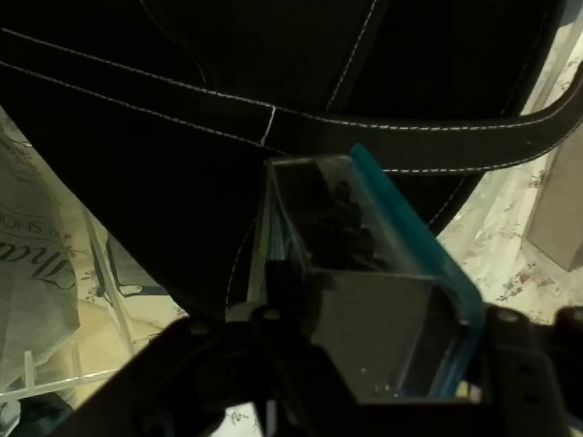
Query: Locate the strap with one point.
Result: (443,148)
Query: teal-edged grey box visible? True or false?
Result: true
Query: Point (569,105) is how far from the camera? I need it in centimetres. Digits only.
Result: 32.0
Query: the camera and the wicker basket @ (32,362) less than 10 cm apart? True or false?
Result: not in this picture
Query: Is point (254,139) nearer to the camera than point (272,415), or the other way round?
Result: point (272,415)
